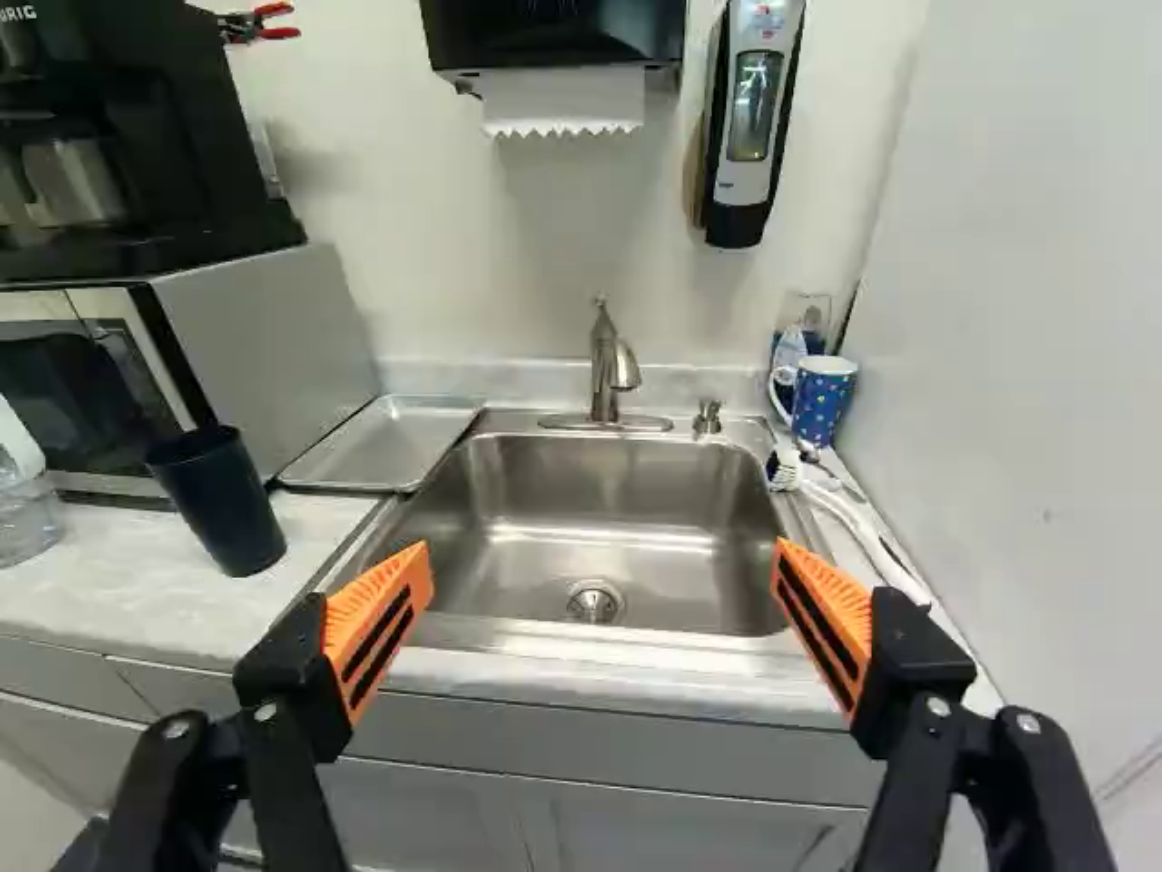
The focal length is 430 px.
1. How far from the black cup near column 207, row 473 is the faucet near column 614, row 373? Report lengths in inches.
About 22 inches.
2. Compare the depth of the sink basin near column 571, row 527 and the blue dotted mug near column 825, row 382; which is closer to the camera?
The blue dotted mug.
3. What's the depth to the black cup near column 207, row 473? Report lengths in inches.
About 18 inches.
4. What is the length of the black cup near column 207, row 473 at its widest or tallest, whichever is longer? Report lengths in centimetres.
About 18 centimetres.
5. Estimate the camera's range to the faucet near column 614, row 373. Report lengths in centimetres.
About 75 centimetres.
